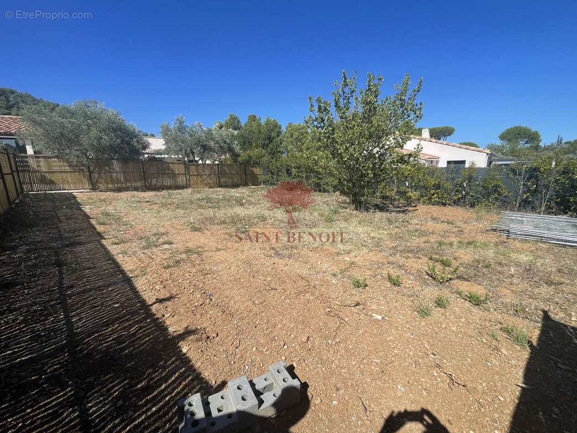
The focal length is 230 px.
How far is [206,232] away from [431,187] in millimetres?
9882

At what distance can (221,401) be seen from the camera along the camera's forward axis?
156cm

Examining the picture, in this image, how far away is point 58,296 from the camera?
3025 millimetres

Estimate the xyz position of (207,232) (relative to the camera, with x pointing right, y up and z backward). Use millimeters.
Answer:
(-2186, -430, -6196)

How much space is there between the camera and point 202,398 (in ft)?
5.56

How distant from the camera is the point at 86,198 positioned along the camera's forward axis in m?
11.2

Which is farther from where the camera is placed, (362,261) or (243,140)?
(243,140)

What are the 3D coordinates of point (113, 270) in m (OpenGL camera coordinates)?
(-2.90, -0.89, -3.83)

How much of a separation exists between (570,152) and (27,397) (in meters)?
33.7

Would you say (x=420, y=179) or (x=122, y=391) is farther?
(x=420, y=179)

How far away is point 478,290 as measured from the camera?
10.7 ft

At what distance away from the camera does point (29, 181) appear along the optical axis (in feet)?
40.1

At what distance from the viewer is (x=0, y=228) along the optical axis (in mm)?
5457

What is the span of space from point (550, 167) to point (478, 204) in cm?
233

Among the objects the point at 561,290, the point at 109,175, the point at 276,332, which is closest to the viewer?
the point at 276,332

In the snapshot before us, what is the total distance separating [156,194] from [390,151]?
12.6m

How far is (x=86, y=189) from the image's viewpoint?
45.1 feet

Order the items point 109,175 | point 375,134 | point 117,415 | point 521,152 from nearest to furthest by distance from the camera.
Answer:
point 117,415, point 375,134, point 521,152, point 109,175

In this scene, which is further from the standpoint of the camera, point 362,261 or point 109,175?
point 109,175

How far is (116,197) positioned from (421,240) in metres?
13.8

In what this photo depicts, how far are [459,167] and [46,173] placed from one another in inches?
828

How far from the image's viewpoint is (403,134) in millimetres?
7585

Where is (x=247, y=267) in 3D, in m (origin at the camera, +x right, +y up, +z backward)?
(-0.73, -0.90, -4.03)
